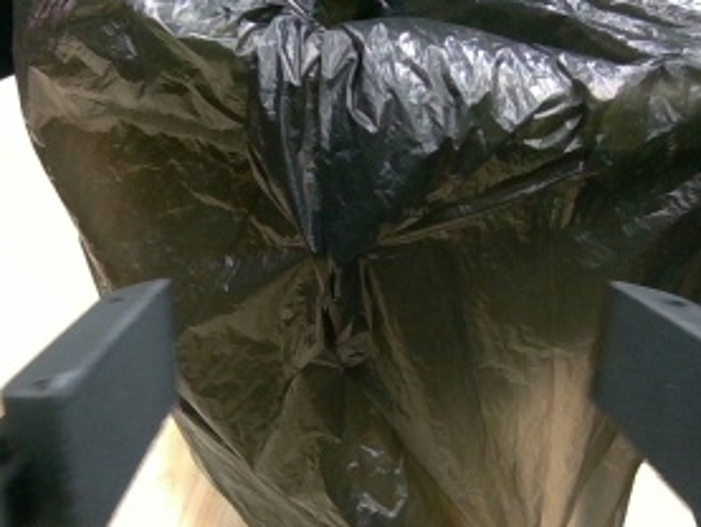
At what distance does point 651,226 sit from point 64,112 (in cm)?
12.1

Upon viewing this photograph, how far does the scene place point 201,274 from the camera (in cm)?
11.7

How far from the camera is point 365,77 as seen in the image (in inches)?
3.65

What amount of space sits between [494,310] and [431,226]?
0.084 ft

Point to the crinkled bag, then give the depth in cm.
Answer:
[370, 224], 10.2 cm

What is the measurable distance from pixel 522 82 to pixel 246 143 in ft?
0.18

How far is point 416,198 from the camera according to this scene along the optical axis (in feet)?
0.34

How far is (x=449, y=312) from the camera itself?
0.12 meters

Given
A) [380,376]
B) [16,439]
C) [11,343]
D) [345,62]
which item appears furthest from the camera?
[11,343]

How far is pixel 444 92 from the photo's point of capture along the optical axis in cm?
9.9

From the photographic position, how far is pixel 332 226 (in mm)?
103

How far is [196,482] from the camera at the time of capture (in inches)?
9.33

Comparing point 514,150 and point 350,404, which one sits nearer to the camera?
point 514,150

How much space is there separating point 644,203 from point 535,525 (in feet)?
0.29

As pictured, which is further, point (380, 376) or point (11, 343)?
point (11, 343)

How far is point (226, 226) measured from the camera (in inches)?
4.69

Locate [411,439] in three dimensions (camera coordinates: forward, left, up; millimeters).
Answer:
(125, -14, -40)

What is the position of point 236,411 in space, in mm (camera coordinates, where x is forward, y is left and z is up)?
(133, 28, -36)
